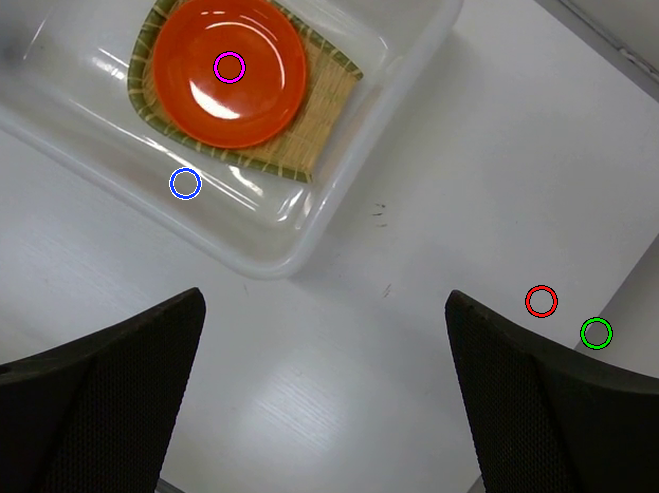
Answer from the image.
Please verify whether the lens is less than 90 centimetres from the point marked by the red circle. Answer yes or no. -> yes
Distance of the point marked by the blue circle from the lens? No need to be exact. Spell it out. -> forty-five centimetres
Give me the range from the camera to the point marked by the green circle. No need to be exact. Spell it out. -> forty-nine centimetres
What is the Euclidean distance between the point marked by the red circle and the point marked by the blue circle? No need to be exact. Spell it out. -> forty-three centimetres
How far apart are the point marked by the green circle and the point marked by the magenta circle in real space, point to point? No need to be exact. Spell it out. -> fifty-two centimetres
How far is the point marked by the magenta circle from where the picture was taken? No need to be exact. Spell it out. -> forty-two centimetres
